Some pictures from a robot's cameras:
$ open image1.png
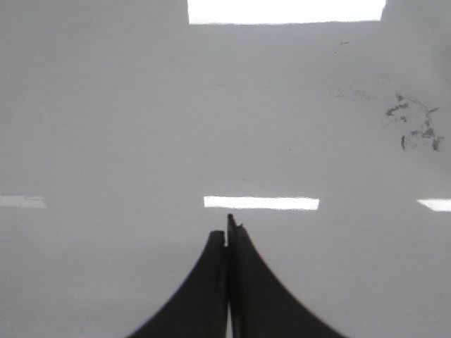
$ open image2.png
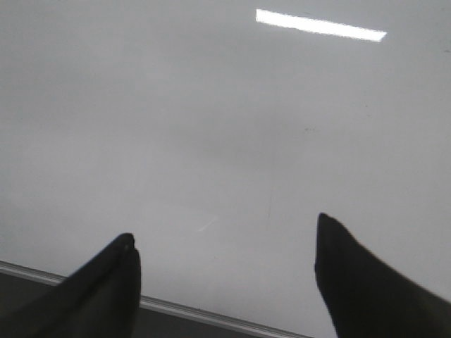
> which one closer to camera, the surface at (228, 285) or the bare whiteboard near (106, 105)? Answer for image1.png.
The surface at (228, 285).
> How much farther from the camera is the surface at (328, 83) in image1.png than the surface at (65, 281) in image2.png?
272 millimeters.
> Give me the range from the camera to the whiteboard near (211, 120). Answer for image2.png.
339 millimeters.
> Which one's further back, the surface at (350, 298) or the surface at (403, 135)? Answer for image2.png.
The surface at (403, 135).
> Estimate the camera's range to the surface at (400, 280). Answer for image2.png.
80 millimeters.
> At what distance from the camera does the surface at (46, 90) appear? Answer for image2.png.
358 millimeters.
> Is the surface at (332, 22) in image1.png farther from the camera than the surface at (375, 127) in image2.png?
Yes.
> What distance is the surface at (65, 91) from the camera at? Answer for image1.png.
362 millimeters.
